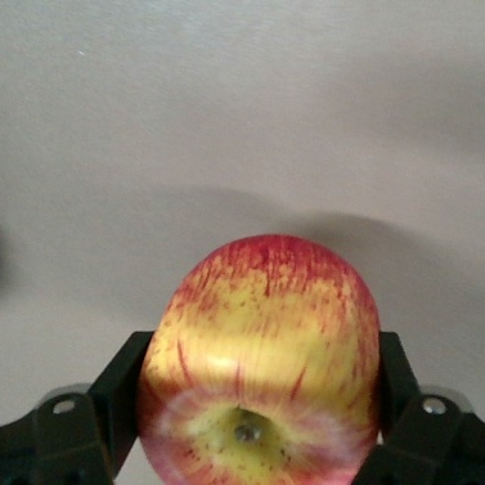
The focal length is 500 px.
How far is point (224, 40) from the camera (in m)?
0.188
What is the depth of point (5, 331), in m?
0.243
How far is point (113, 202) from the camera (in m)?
0.214
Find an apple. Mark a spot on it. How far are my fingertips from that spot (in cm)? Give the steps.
Where the fingertips would meet: at (263, 370), depth ~ 16.4 cm
Apple: at (257, 394), depth ~ 11.8 cm
Ahead = object depth - fingertip depth = 11.8 - 16.4 = -4.6 cm
Right of the fingertips ~ 0.2 cm
Down from the fingertips ~ -1.2 cm
Distance = sqrt(ahead**2 + right**2 + down**2) = sqrt((-4.6)**2 + 0.2**2 + (-1.2)**2) = 4.8 cm
